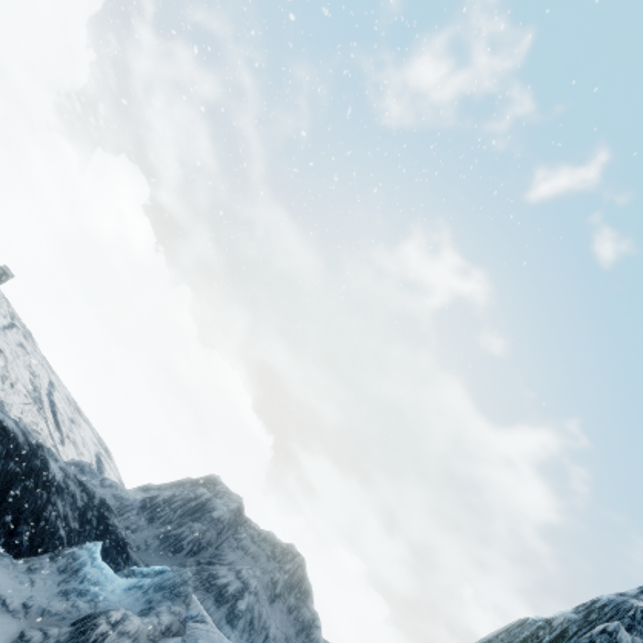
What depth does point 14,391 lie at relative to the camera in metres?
35.1

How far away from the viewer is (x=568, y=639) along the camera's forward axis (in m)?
19.3

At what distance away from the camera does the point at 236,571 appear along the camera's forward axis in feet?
95.5

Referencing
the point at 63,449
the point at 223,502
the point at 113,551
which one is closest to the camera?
the point at 113,551

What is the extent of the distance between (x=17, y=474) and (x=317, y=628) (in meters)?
27.1

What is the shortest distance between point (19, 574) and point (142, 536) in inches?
835

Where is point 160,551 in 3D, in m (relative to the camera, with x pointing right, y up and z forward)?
(-11.07, -15.81, 31.02)

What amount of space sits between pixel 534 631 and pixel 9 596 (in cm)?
1940

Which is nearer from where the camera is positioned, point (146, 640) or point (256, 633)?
point (146, 640)

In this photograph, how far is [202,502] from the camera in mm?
36063

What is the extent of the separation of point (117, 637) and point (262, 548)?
89.6ft

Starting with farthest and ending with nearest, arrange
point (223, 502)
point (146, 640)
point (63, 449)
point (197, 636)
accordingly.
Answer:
point (63, 449) → point (223, 502) → point (197, 636) → point (146, 640)

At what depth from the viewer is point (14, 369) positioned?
3975 centimetres

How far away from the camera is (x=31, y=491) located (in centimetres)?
1804

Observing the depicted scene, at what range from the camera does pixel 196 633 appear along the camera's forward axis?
12350 millimetres

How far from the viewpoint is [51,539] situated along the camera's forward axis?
1836 cm

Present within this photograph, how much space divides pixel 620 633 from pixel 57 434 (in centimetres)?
4293

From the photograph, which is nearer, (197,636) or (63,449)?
(197,636)

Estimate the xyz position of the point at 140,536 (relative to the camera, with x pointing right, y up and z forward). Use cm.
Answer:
(-1260, -1494, 3134)

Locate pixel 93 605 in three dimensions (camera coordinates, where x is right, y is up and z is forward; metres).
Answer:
(-6.27, -7.79, 12.02)

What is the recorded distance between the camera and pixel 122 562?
929 inches

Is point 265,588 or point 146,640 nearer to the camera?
point 146,640

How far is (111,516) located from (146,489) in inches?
578
